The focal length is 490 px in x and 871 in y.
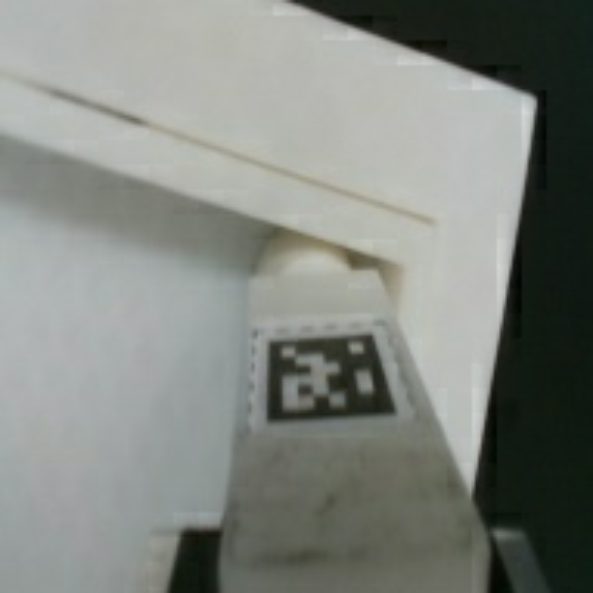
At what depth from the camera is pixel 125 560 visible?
0.157 metres

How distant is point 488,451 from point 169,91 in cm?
11.9

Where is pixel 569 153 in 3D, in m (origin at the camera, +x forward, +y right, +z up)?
(0.149, 0.083, 0.025)

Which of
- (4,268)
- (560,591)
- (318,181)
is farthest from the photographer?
(560,591)

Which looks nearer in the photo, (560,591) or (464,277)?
(464,277)

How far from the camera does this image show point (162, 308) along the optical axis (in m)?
0.146

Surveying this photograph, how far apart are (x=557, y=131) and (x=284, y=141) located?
0.088 meters

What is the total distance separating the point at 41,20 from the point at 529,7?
12.8 centimetres

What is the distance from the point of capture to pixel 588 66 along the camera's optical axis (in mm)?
146

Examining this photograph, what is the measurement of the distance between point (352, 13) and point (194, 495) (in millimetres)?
95

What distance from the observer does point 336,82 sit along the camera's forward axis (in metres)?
0.114

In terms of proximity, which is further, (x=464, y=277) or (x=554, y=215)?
(x=554, y=215)

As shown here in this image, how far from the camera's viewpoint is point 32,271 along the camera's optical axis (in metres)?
0.141

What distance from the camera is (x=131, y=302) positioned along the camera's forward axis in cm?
14.5

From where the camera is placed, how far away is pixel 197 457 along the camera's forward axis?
0.504ft

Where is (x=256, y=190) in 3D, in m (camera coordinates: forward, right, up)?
(0.117, -0.010, 0.014)

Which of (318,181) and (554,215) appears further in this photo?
(554,215)

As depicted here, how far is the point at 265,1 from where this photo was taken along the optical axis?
0.362 feet

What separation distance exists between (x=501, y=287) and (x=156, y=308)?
3.77 inches

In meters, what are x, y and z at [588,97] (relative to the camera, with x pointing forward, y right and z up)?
(0.147, 0.088, 0.034)

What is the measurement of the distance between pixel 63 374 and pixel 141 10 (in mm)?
70

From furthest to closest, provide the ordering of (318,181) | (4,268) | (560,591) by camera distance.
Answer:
(560,591) > (4,268) > (318,181)

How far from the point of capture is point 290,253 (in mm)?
121
